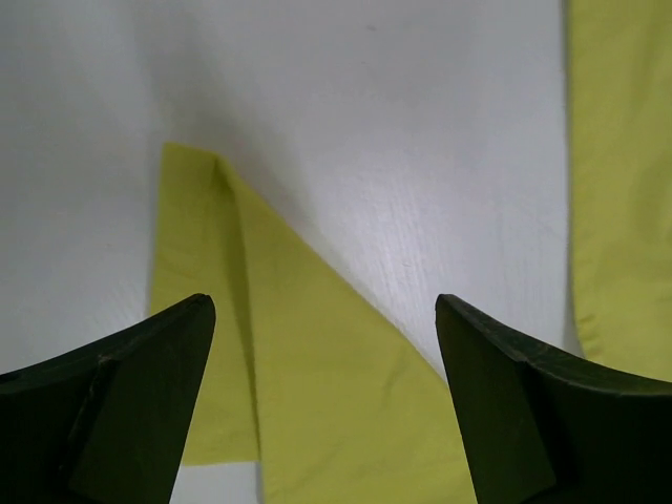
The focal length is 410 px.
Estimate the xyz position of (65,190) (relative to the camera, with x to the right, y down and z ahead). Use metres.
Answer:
(-0.120, -0.029, 0.178)

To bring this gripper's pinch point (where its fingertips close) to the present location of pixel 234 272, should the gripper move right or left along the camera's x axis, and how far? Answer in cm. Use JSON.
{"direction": "left", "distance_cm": 4.7}

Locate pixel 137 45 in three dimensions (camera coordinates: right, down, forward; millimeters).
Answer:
(-83, -87, 168)

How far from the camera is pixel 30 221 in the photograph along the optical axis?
17.8cm

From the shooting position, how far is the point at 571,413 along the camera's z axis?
63 mm

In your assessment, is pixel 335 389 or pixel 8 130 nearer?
pixel 8 130

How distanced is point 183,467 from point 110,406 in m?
0.185

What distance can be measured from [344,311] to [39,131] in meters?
0.164

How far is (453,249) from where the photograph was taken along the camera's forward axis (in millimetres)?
237

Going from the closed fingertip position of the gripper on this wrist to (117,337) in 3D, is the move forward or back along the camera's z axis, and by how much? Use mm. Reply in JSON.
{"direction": "back", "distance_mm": 49}

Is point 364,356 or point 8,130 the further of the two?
point 364,356

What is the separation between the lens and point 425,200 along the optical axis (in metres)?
0.223

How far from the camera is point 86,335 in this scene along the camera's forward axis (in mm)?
200

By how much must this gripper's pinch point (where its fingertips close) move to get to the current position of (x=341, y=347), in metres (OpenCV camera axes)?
(0.007, 0.035, 0.089)

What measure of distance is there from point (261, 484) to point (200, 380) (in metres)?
0.158

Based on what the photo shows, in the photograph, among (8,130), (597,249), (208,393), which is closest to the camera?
(8,130)

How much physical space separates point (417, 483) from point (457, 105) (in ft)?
0.821

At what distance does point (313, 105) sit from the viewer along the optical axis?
193mm

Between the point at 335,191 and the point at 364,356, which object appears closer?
the point at 335,191

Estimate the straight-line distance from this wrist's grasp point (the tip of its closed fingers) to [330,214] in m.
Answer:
0.073

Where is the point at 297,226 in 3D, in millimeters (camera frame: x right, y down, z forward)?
(-21, -16, 210)

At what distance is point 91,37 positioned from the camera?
0.163m

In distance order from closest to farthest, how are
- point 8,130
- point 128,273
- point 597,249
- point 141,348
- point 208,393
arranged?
point 141,348
point 8,130
point 128,273
point 208,393
point 597,249

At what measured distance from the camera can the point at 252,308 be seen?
0.217 m

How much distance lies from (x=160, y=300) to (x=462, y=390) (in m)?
0.152

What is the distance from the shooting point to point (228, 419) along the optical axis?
23.3 centimetres

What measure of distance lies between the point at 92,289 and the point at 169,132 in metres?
0.083
